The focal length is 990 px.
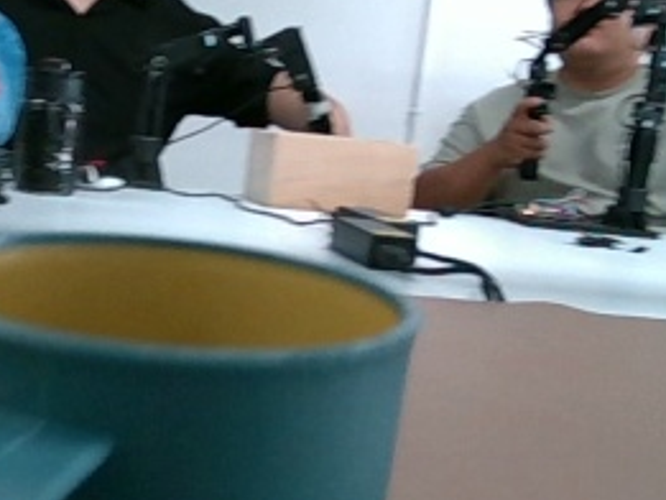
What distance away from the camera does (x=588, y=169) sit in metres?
1.59

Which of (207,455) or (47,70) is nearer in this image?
(207,455)

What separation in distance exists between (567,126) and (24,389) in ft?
5.08

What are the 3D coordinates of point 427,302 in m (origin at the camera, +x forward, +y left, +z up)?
(0.711, -0.064, -0.037)

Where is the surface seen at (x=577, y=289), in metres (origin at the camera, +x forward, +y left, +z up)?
(0.955, -0.221, -0.037)

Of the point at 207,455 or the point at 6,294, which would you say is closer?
the point at 207,455

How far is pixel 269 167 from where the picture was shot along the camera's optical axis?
3.947 feet

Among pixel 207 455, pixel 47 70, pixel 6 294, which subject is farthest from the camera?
pixel 47 70

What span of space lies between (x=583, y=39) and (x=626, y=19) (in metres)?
0.07

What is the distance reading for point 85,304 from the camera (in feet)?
0.65

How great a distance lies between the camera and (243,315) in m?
0.20

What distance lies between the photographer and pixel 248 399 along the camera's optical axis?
0.412 feet

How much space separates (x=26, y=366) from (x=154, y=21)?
4.459 feet

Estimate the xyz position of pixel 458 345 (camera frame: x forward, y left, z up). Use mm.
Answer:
(584, -69, -55)

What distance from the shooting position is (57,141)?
1.07 meters

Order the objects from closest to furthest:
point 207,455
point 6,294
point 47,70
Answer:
1. point 207,455
2. point 6,294
3. point 47,70

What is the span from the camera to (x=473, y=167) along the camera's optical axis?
1513 mm

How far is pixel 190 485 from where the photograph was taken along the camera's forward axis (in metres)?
0.12

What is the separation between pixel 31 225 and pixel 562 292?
490mm

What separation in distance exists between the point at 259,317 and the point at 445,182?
1.34 metres

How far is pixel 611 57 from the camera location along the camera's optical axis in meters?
1.54

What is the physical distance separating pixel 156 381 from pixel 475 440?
31.0cm
